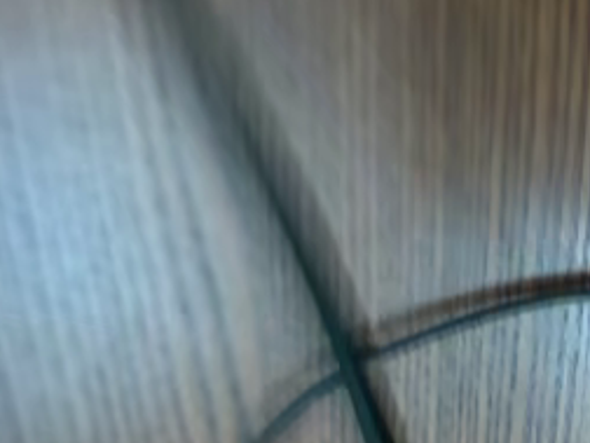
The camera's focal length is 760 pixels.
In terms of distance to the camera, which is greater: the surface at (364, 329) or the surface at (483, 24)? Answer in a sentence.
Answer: Measured from the camera, the farther of the surface at (364, 329) and the surface at (483, 24) is the surface at (364, 329).
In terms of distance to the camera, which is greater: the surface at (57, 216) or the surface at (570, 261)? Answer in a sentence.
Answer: Measured from the camera, the farther of the surface at (57, 216) and the surface at (570, 261) is the surface at (57, 216).
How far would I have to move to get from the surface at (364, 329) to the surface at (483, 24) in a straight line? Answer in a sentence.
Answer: The direct distance between the surface at (364, 329) and the surface at (483, 24) works out to 8.8 cm.
